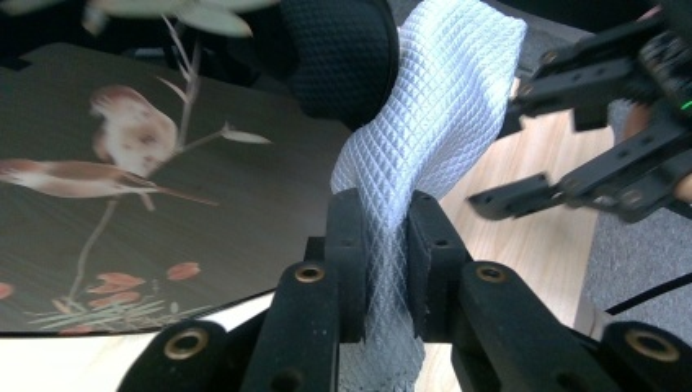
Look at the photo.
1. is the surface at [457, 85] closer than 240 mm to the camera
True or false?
true
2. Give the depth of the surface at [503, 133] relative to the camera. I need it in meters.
approx. 0.205 m
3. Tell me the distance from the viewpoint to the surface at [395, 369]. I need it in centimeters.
approx. 8.5 cm
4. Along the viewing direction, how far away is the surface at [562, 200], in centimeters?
approx. 17.2 cm
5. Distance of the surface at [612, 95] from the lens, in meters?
approx. 0.179 m
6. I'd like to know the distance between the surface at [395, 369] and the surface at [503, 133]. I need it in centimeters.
approx. 16.3 cm
